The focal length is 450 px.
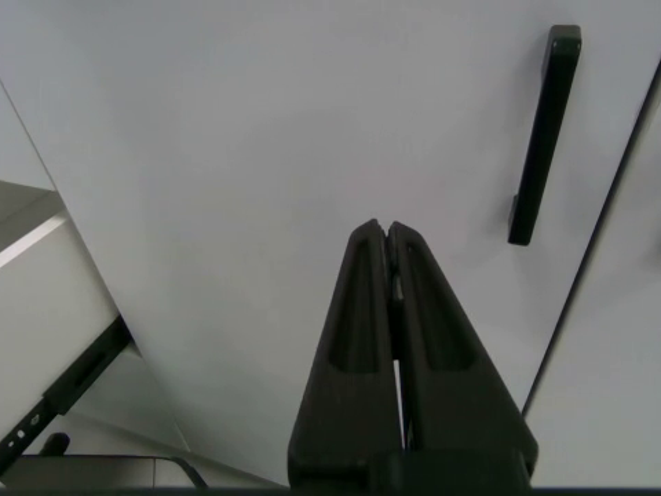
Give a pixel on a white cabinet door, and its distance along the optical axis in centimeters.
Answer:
(328, 152), 23.7 centimeters

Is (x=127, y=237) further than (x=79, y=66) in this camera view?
Yes

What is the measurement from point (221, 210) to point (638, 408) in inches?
11.69

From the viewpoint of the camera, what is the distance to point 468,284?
0.256 meters

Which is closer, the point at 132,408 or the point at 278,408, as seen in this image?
the point at 278,408

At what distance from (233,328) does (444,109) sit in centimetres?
26.2

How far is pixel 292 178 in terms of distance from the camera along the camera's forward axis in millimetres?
258

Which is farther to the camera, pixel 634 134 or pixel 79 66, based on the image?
pixel 79 66

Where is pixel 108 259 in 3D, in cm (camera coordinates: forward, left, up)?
(39.5, 18.9, -1.0)

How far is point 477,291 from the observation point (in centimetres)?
25.7

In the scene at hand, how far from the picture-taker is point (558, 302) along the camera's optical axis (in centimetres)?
24.0

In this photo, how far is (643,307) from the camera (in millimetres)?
226

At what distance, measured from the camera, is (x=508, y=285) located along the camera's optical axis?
0.804 feet

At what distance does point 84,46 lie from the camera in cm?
25.9

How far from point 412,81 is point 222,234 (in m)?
0.173

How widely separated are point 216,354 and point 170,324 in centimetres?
5.1

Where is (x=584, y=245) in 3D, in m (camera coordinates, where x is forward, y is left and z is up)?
(0.215, -0.127, 0.001)

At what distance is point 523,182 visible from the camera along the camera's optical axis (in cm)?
19.0
